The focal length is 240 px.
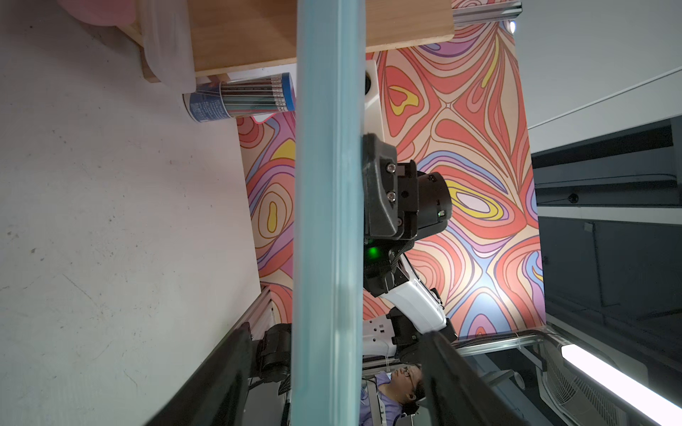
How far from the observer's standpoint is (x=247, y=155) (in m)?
0.77

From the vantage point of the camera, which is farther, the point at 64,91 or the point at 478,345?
the point at 478,345

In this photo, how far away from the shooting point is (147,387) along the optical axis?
11.52 inches

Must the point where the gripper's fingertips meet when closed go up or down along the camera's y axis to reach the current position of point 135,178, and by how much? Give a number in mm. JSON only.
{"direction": "up", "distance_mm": 89}

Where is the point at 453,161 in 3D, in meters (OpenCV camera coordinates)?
(0.365, -0.147, 0.784)

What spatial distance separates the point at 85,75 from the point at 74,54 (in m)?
0.02

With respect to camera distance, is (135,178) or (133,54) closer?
(135,178)

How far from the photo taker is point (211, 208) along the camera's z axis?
19.50 inches

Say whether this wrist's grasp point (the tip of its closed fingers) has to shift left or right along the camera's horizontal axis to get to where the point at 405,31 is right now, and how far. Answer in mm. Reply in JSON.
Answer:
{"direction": "right", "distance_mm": 95}

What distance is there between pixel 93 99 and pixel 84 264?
0.582 ft

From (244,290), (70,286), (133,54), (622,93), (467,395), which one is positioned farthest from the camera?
(622,93)

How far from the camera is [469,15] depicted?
0.76 meters

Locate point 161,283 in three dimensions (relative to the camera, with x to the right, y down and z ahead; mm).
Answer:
(-258, 100, 339)

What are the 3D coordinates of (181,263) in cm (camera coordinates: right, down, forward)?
(-26.0, 8.2, 38.3)

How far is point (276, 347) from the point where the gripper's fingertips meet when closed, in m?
0.45

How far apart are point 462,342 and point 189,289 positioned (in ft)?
2.71

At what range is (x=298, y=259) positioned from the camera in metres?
0.10

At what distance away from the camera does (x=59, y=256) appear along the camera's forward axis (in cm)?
22.2

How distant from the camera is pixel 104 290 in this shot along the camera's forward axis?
0.26 m

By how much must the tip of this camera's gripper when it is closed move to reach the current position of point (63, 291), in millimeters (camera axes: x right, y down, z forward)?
(-260, 21, 126)

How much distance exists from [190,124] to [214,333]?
0.38 meters

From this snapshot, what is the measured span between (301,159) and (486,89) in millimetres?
903

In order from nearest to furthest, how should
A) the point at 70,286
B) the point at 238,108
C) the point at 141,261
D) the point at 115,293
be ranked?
the point at 70,286
the point at 115,293
the point at 141,261
the point at 238,108

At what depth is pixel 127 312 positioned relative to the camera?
281 mm

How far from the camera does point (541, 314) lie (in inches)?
32.13

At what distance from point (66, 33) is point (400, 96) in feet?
2.40

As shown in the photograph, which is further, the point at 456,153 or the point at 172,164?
the point at 456,153
